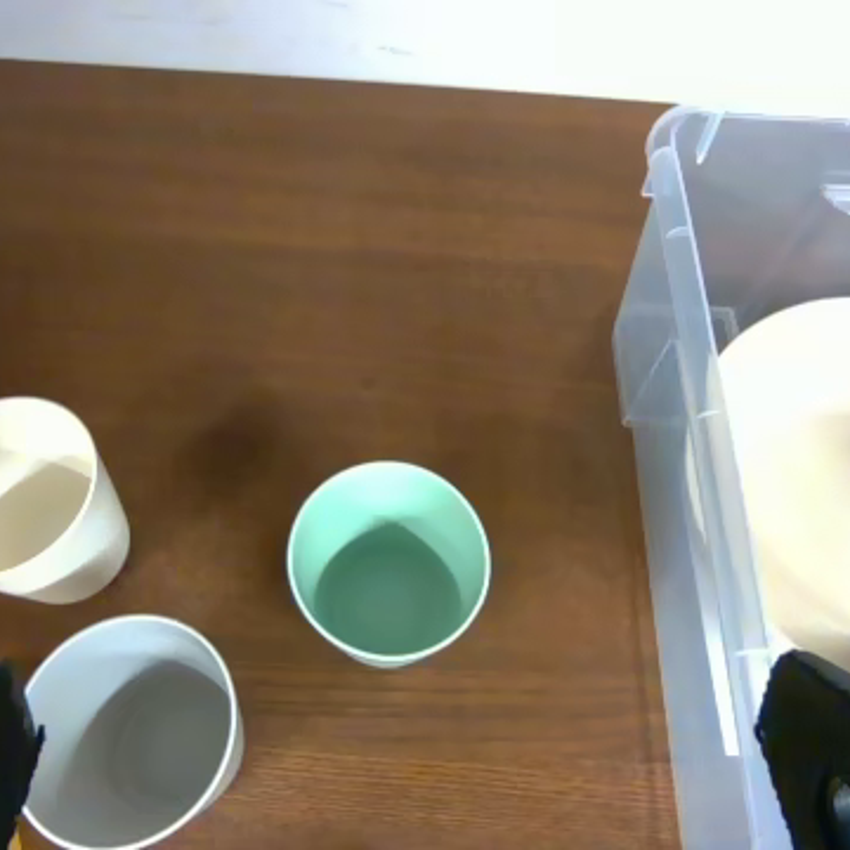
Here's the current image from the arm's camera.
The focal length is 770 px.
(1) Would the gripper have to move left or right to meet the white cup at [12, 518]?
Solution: left
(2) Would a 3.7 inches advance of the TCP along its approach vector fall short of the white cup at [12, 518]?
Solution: yes
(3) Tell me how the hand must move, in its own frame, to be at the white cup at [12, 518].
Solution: left: 6.9 inches, down: 4.5 inches, forward: 8.6 inches
